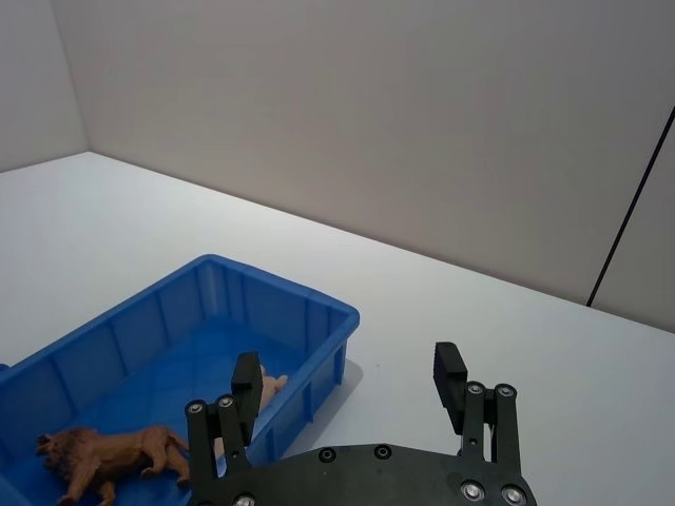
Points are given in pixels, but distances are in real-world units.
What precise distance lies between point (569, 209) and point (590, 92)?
0.123 metres

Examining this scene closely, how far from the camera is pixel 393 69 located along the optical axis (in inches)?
19.55

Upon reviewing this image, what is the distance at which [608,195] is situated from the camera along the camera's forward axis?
43.5cm

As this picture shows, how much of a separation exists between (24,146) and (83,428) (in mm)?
730

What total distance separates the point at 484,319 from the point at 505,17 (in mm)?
316

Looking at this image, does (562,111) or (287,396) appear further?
(562,111)

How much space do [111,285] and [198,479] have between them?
17.34 inches

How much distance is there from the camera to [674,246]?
0.422 m

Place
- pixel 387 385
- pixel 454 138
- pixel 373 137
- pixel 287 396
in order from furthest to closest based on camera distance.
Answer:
pixel 373 137 > pixel 454 138 > pixel 387 385 > pixel 287 396

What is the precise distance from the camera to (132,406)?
336 millimetres

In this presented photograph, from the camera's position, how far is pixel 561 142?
0.437 metres

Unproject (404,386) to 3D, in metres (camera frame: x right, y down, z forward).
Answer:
(0.063, 0.121, 0.376)

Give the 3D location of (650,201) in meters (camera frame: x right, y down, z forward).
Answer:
(0.319, -0.053, 0.417)

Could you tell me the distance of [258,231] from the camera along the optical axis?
2.034 ft

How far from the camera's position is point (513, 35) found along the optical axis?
1.374ft

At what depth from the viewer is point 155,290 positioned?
0.363 metres

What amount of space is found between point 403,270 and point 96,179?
584 millimetres

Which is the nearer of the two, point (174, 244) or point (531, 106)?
point (531, 106)

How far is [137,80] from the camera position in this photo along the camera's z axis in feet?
2.407

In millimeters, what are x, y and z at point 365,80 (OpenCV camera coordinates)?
(38, -218, 520)

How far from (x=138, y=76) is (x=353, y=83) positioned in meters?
0.430

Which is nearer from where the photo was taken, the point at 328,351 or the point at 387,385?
the point at 328,351

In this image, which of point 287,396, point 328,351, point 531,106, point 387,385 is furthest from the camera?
point 531,106
